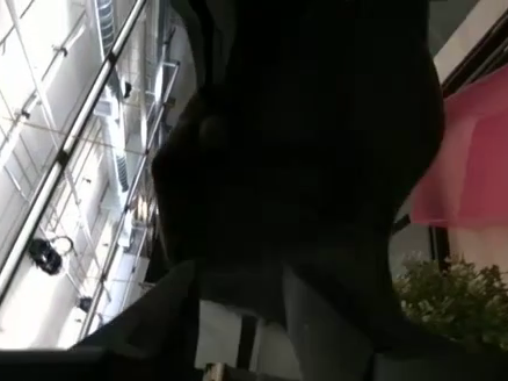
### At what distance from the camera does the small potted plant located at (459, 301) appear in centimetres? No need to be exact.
30 centimetres

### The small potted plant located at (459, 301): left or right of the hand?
right

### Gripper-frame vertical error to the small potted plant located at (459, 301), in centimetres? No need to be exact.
down: 11 centimetres

